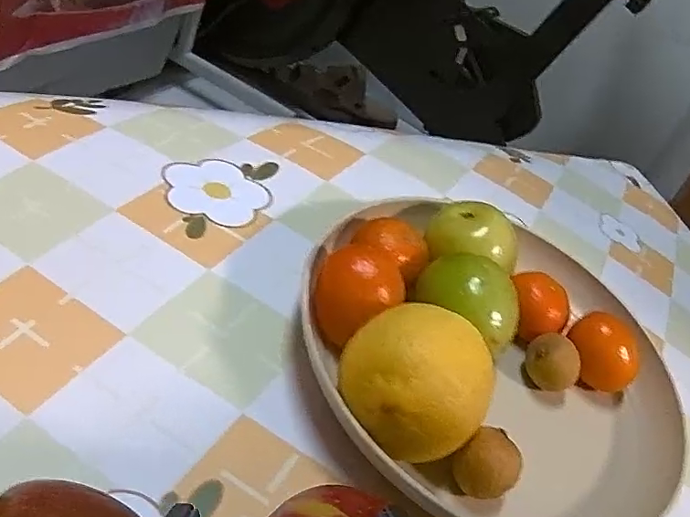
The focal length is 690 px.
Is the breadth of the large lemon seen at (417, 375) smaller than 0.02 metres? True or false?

false

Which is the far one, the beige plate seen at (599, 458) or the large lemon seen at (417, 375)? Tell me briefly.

Looks like the beige plate.

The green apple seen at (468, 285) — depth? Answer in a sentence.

That's 0.274 metres.

